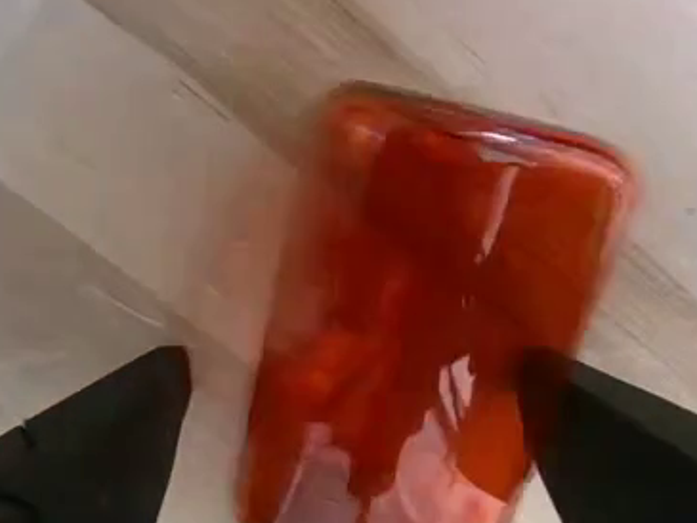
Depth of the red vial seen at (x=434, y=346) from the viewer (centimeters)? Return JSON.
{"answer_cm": 9.2}
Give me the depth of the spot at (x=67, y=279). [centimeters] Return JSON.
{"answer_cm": 9.3}
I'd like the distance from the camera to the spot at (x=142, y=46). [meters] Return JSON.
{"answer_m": 0.083}
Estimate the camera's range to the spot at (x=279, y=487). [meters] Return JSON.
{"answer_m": 0.099}
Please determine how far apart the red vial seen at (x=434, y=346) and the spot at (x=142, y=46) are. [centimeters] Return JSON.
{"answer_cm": 5.9}
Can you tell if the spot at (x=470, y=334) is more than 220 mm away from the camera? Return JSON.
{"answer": false}
